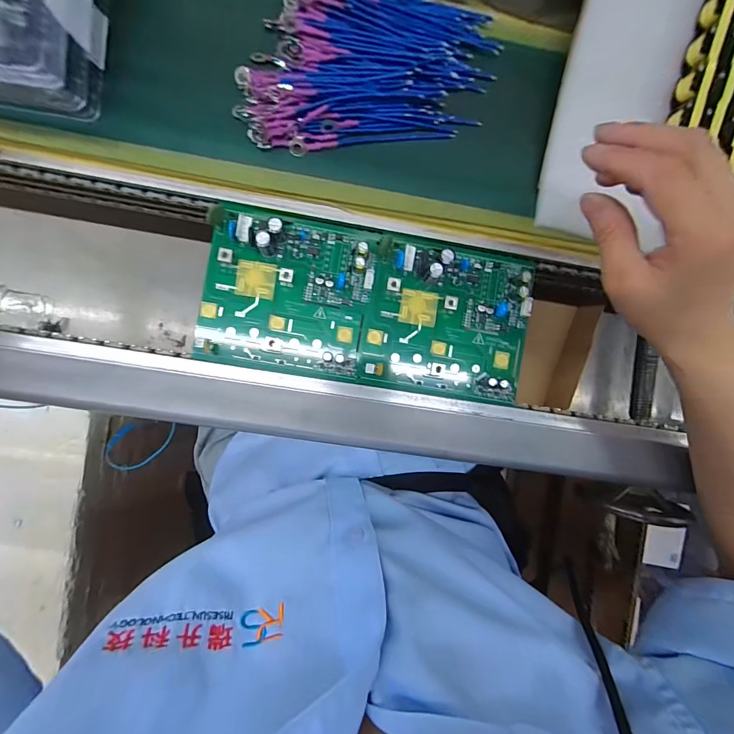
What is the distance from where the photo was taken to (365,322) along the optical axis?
11.35 inches

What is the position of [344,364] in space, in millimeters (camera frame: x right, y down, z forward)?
(-18, -2, 286)

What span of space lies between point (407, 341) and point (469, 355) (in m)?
0.05

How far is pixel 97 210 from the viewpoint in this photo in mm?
303

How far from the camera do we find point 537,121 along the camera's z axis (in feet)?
0.98

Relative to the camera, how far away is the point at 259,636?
18.7 cm

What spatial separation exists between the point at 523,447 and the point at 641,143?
20.8 cm

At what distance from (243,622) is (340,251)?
25.2 cm

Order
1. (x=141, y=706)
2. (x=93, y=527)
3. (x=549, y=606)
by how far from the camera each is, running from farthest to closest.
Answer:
(x=93, y=527), (x=549, y=606), (x=141, y=706)

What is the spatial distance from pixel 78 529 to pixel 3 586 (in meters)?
0.11

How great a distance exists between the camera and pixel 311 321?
285mm

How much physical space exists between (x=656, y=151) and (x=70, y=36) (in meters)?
0.34

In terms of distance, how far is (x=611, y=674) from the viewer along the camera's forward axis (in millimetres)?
203

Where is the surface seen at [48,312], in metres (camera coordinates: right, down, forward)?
(-0.329, -0.056, 0.369)

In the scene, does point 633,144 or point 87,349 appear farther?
point 87,349

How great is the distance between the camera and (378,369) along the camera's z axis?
281mm

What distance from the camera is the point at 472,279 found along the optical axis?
29.4 centimetres

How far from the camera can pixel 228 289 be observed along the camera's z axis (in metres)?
0.28

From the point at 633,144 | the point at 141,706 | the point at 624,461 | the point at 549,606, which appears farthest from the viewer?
the point at 624,461

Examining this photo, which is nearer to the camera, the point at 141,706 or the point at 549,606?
the point at 141,706

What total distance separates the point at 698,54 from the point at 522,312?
0.710ft

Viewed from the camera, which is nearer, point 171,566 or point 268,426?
point 171,566

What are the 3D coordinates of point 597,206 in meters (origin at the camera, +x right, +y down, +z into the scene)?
(0.137, -0.095, 0.213)
